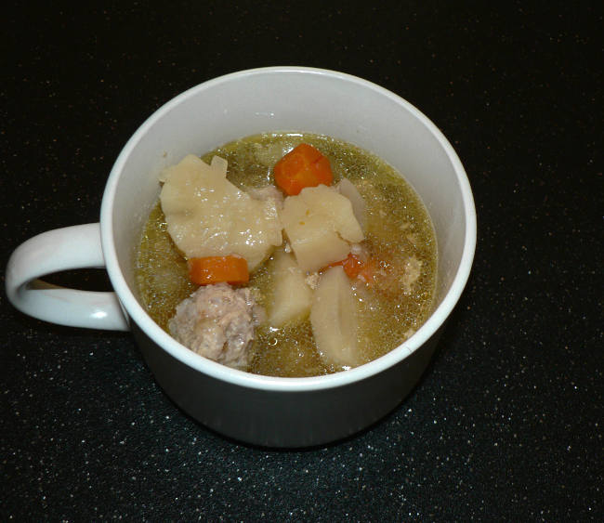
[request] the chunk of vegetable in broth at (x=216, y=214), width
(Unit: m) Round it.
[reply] 0.03m
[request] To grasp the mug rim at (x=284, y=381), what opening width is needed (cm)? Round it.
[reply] 11cm
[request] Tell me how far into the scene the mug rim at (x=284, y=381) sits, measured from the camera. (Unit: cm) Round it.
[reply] 30cm
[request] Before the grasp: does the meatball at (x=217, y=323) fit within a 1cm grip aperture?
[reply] no
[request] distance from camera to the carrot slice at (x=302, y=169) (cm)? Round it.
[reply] 38cm
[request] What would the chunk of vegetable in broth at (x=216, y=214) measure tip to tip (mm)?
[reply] 44mm
